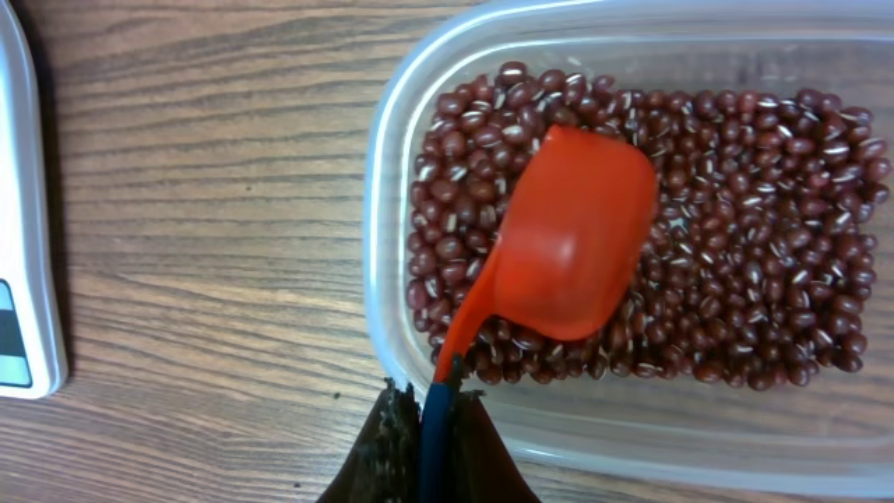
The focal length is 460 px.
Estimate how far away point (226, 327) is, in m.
0.213
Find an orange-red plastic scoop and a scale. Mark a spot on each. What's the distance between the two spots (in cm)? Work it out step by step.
Orange-red plastic scoop: pixel (560, 264), depth ~ 12.0 cm
Scale: pixel (32, 350), depth ~ 21.2 cm
Difference across the image ~ 22.9 cm
Depth difference = 21.2 - 12.0 = 9.2 cm
Total distance = sqrt(difference across the image**2 + depth difference**2) = sqrt(22.9**2 + 9.2**2) = 24.7 cm
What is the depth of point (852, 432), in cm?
17.1
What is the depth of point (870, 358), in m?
0.167
